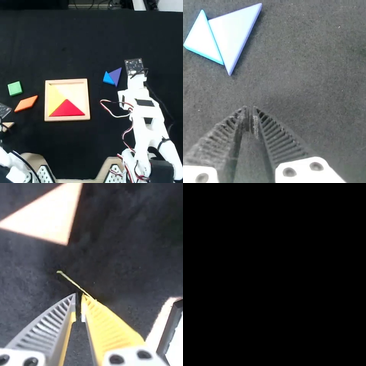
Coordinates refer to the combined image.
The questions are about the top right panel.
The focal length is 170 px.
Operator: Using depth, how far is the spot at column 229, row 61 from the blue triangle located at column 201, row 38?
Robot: It comes to 1.2 in.
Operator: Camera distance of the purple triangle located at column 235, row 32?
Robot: I'd say 5.7 in.
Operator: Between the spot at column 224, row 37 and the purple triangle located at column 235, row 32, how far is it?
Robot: Around 0.4 in.
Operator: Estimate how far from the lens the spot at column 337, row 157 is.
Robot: 6.1 in or so.
